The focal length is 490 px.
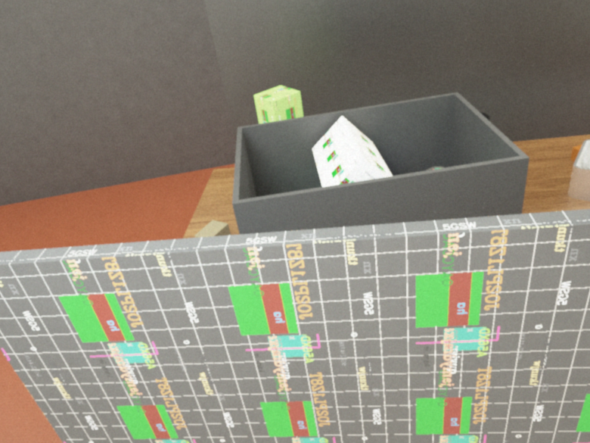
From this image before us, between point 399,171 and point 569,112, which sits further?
point 569,112

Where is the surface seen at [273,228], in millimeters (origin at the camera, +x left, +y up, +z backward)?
(28, -9, -652)

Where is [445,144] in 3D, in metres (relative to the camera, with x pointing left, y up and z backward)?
(-0.268, 0.138, -0.883)

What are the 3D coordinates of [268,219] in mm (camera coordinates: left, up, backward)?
(35, 3, -644)

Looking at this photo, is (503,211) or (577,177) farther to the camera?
(577,177)

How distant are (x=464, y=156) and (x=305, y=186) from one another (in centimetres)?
28.2

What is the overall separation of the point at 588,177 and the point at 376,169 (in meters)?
0.466

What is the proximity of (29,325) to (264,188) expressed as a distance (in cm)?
50.3

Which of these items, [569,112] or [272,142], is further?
[569,112]

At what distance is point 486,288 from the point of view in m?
0.407

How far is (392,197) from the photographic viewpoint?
2.098 feet

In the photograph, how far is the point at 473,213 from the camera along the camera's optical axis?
2.172ft

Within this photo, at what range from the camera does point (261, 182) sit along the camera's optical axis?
0.898 metres

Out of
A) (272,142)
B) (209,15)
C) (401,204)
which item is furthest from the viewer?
(209,15)

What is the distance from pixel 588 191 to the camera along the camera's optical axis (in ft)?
2.931

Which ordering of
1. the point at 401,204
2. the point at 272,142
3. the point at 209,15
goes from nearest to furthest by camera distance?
the point at 401,204 < the point at 272,142 < the point at 209,15

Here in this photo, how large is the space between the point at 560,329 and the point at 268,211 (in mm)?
354

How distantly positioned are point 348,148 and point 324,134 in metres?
0.146

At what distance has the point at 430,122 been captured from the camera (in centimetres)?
85.9

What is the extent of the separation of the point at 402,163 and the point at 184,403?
57.2 centimetres

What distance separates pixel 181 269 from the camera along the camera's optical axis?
419 millimetres

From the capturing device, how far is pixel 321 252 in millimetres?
399

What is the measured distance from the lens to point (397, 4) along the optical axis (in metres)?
1.276
